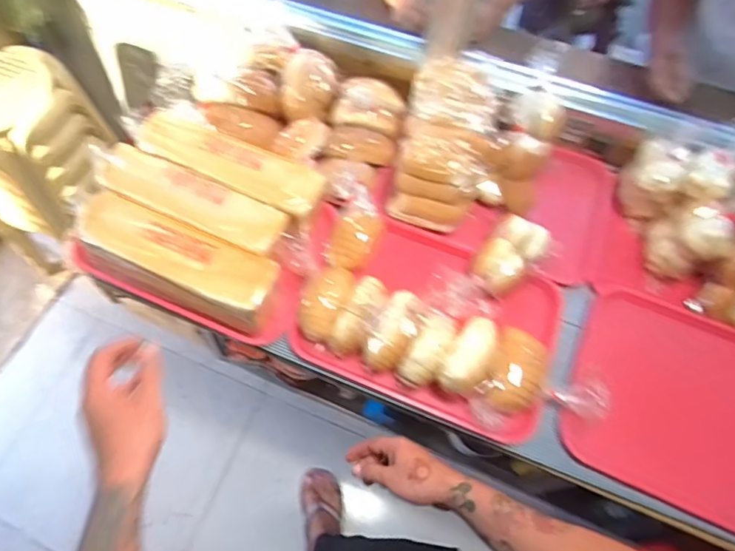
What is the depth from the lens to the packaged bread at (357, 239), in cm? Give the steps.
Edge pixels: (326, 242), (378, 242)
True size across the line of sight ≈ 8.9 cm
Size in the image = 378 - 326 = 52 px
Focal length ≈ 500 px
Depth = focal length × true size / size in the image = 500 × 8.9 / 52 = 85.6 cm
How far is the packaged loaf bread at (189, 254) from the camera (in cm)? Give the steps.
Edge pixels: (78, 219), (272, 301)
True size across the line of sight ≈ 34.3 cm
Size in the image = √((272 - 78)² + (301 - 219)²) = 211 px
Depth = focal length × true size / size in the image = 500 × 34.3 / 211 = 81.3 cm
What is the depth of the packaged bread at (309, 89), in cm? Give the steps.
Edge pixels: (309, 48), (309, 119)
True size across the line of sight ≈ 14.1 cm
Size in the image = 119 - 48 = 71 px
Depth = focal length × true size / size in the image = 500 × 14.1 / 71 = 99.3 cm
